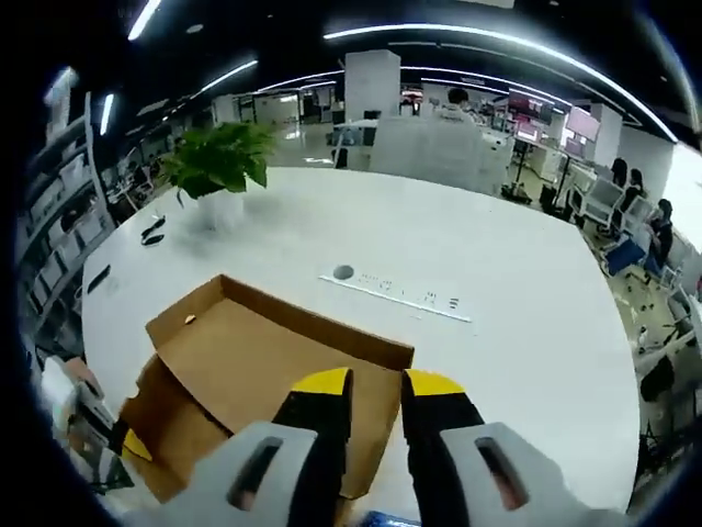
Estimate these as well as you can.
(1) For the point at (236,284) and the point at (313,122), which is farther from the camera?
Solution: the point at (313,122)
(2) How far is the point at (214,233) from where the picture was taken? Roughly is fine.
Solution: roughly 22 in
(3) Relative to the point at (290,423), how far back does the point at (449,351) sit? Roughly is fine.
Solution: roughly 10 in
(4) Are the camera and the point at (343,376) separated by more than 1.5 in?
Solution: yes
(5) Estimate the distance that separates the point at (449,351) and the point at (290,423). Roughly is fine.
Solution: roughly 11 in
